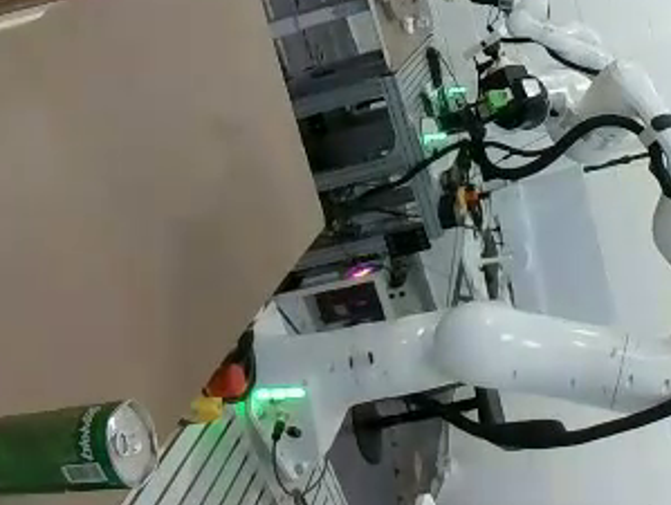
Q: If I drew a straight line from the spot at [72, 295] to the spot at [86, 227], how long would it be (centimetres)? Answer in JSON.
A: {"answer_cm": 7.2}
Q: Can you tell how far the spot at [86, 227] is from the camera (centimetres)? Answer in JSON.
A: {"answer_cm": 76.4}
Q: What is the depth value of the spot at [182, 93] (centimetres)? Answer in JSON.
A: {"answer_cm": 102.8}
